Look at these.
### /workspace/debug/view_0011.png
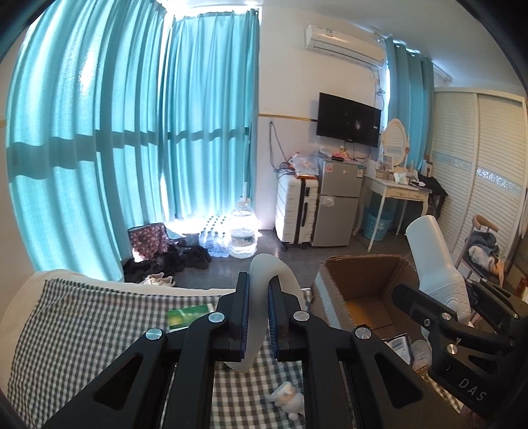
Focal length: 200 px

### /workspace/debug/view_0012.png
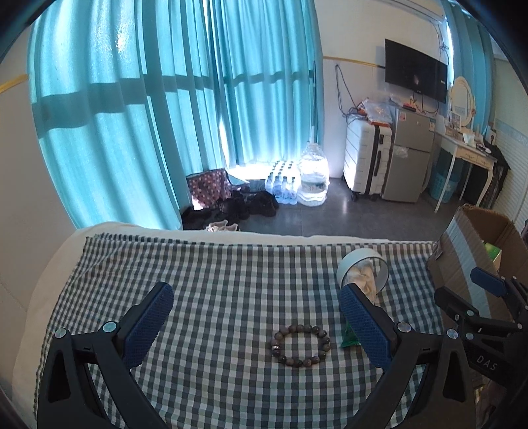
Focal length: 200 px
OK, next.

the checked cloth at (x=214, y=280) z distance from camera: 0.34 metres
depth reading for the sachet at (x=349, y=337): 0.23 metres
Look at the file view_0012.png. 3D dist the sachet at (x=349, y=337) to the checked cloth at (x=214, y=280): 0.24 metres
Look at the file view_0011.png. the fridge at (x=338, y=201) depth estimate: 1.64 metres
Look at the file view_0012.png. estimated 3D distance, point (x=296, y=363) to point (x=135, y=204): 0.91 metres
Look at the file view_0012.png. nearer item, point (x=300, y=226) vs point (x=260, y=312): point (x=260, y=312)
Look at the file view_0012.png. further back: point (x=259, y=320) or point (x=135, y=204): point (x=135, y=204)
